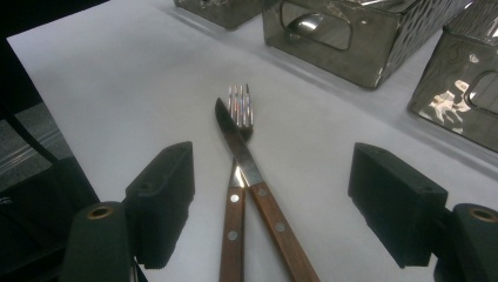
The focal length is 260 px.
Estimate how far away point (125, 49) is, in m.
0.347
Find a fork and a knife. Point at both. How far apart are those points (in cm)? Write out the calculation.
Fork: pixel (237, 118), depth ≈ 24.3 cm
Knife: pixel (247, 163), depth ≈ 20.1 cm
Gap across the image ≈ 4.1 cm
Depth gap = 24.3 − 20.1 = 4.2 cm
Straight-line distance = √(gap across the image² + depth gap²) = √(4.1² + 4.2²) = 5.9 cm
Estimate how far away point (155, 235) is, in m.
0.070
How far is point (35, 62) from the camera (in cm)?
34.9
